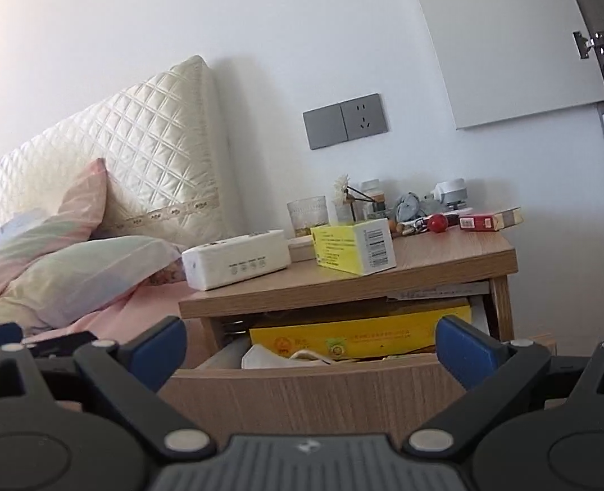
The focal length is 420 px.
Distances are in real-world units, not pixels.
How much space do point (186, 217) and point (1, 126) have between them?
104.0cm

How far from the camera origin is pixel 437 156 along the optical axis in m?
0.827

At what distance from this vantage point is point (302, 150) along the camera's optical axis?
918 mm

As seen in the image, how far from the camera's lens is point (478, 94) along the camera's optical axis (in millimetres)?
759

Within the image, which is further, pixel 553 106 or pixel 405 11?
pixel 405 11

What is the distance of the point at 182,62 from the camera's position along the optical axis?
2.909 feet

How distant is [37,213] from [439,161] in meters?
0.978

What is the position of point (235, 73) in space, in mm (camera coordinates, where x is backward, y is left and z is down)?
(-939, 163, -411)

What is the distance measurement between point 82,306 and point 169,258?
18.0 centimetres

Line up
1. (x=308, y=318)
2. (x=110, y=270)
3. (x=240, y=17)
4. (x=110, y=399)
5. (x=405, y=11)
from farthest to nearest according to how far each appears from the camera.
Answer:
(x=240, y=17) → (x=405, y=11) → (x=110, y=270) → (x=308, y=318) → (x=110, y=399)

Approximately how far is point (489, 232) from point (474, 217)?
3.5cm

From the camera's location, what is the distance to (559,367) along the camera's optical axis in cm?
8.0

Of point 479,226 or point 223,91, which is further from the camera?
point 223,91

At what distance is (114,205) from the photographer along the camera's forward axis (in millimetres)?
928

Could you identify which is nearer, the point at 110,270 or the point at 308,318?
the point at 308,318

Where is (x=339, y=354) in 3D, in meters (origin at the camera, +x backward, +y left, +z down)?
(-0.503, -0.046, 0.134)

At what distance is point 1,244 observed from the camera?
633 millimetres

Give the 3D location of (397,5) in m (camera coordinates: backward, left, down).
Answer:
(-0.793, -0.209, -0.524)

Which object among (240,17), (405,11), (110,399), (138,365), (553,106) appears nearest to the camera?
(110,399)

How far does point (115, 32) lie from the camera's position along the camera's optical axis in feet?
3.359

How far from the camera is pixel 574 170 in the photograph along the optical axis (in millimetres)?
734

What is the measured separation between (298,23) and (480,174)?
53.3cm

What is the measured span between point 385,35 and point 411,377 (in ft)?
2.594
